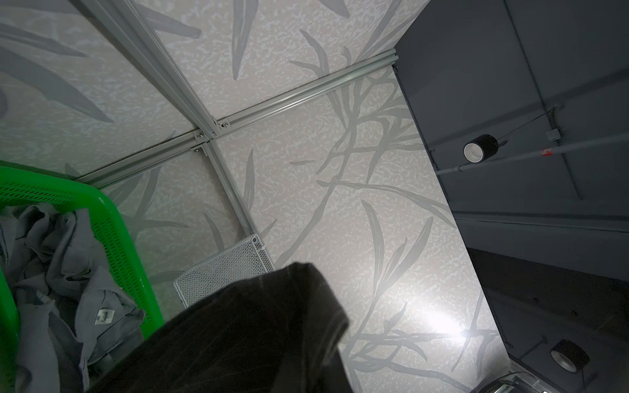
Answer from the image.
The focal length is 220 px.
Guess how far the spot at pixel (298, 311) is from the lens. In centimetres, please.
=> It's about 9.8 centimetres away.
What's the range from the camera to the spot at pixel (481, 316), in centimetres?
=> The camera is 72.6 centimetres from the spot at pixel (481, 316).
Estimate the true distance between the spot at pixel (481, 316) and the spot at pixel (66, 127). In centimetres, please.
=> Just about 112.4 centimetres.
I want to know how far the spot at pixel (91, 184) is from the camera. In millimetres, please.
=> About 500 millimetres from the camera.
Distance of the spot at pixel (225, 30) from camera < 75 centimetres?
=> Yep.
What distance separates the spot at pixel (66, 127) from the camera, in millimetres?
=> About 349 millimetres.
